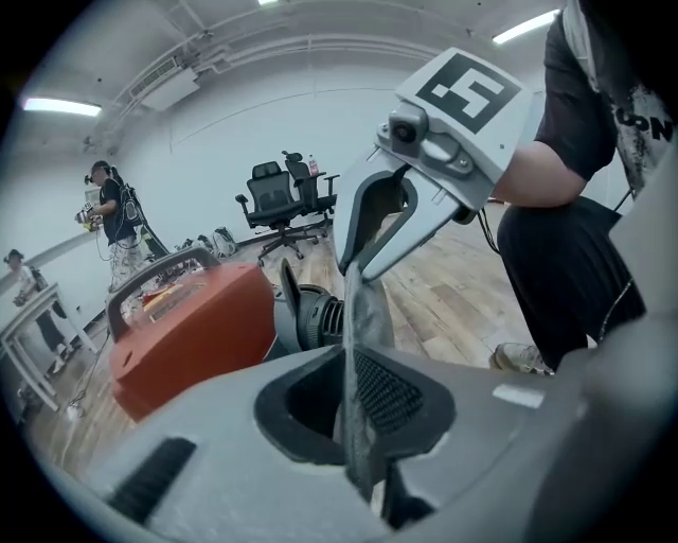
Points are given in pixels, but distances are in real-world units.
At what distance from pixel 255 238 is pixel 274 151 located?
54.57 inches

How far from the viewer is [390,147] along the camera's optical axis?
113mm

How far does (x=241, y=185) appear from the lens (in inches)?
80.63

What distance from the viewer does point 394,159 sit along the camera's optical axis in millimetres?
116

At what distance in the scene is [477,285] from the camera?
657mm

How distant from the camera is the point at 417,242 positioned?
112 mm

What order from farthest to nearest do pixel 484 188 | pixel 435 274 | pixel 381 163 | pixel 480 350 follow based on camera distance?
pixel 435 274 > pixel 480 350 > pixel 381 163 > pixel 484 188

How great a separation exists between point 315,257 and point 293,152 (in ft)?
5.914

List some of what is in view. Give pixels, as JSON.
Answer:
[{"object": "bag", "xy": [366, 329]}]

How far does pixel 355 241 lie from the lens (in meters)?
0.138

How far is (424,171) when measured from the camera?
0.345 ft

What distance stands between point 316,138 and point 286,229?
1.462m

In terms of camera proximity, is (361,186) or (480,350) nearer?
(361,186)

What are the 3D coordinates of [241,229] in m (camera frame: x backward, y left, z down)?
(-2.314, 1.684, -0.608)

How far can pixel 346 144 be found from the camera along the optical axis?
2.078 m

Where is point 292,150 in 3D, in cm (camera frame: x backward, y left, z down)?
(-199.3, 75.7, -172.0)

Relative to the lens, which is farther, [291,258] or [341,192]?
[291,258]

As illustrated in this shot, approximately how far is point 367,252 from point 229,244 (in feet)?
8.647
